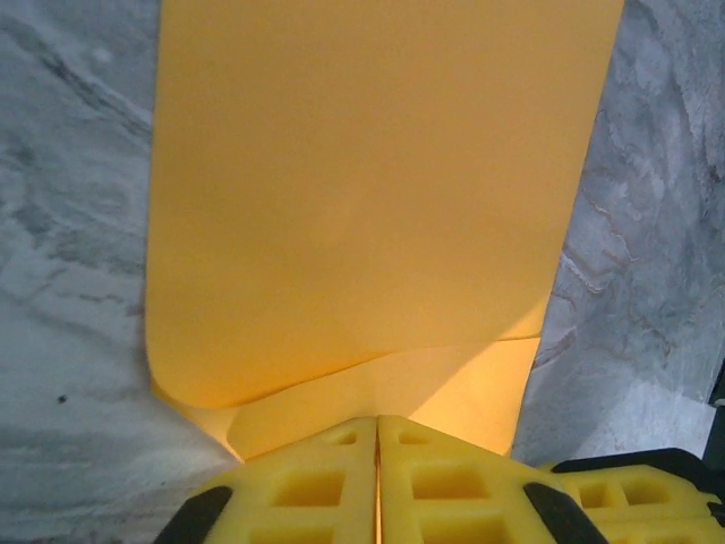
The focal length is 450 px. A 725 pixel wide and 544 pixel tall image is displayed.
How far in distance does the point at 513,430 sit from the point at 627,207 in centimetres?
8.1

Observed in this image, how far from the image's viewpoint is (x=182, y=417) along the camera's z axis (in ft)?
0.226

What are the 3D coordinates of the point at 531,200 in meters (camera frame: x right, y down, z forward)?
(0.041, -0.018, 0.111)

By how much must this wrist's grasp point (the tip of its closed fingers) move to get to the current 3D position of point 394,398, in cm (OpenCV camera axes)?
(0.4, -0.8, 0.2)

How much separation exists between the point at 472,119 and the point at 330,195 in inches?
1.47

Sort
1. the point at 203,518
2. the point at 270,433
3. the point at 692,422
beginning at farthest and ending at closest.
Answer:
the point at 692,422 > the point at 270,433 > the point at 203,518

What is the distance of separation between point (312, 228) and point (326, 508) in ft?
0.139

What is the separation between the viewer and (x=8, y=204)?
5.1 centimetres

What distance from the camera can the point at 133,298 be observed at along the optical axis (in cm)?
6.1

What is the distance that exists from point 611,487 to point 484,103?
0.105m

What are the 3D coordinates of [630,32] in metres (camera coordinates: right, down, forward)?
(0.074, -0.068, 0.124)

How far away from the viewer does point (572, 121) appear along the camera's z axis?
0.378ft

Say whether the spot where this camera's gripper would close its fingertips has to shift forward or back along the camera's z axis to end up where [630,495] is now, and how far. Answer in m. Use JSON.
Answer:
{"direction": "forward", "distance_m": 0.027}

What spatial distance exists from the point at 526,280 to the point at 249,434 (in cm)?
7.9

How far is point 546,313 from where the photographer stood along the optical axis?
0.128 m

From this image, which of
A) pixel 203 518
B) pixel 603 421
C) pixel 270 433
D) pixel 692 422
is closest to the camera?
pixel 203 518

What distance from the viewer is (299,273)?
7.6cm

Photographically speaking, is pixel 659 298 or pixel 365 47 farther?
pixel 659 298

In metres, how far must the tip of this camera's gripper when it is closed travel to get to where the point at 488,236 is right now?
0.052

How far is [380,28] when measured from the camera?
74mm

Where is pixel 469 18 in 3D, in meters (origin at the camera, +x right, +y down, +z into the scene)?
(0.020, -0.049, 0.085)

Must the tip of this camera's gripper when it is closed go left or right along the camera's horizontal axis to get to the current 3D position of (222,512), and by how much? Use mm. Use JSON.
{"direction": "left", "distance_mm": 20}

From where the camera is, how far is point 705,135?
6.82 inches

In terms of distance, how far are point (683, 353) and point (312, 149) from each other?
0.228 metres

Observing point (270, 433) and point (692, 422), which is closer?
point (270, 433)

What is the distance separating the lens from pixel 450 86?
0.086 metres
